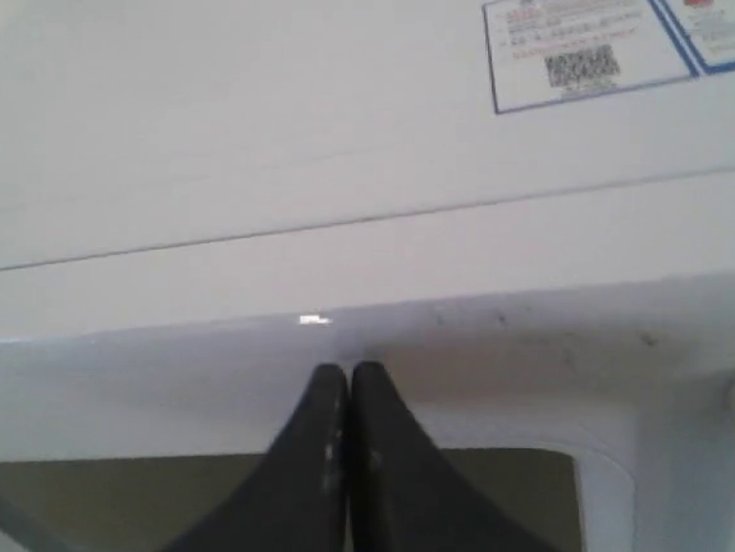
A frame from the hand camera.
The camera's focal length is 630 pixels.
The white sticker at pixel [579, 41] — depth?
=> 17.0 cm.
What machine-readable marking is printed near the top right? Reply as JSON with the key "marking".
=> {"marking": "QR code"}
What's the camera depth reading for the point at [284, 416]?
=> 15.0 cm.
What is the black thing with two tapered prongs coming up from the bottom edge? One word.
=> gripper
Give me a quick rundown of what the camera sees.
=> It's a close, slightly blurry view of a glossy white surface with a thin seam running across it. Below the seam there's a rounded edge with a few dark marks, then a dull olive-brown area framed in white. Some printed matter is partly visible in the top right.
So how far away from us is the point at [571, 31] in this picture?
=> 17.5 cm.
